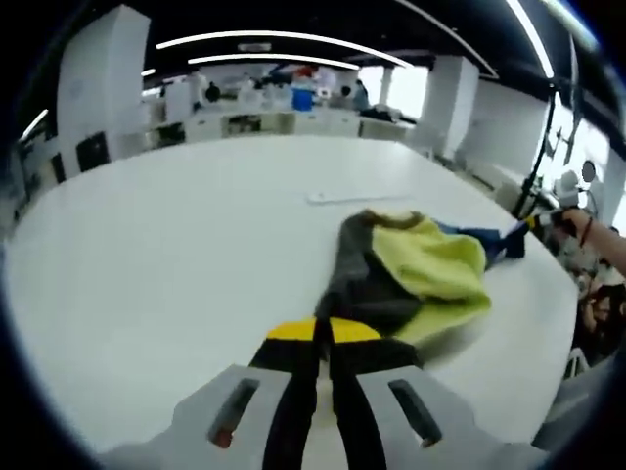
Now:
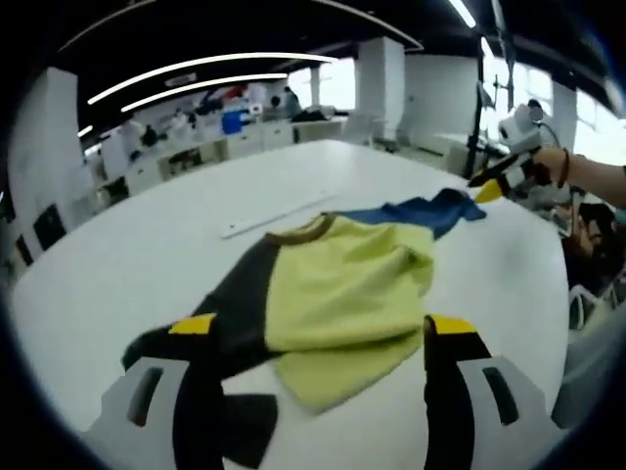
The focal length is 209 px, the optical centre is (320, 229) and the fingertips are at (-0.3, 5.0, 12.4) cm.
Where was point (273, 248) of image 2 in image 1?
[368, 225]
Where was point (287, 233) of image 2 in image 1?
[384, 216]
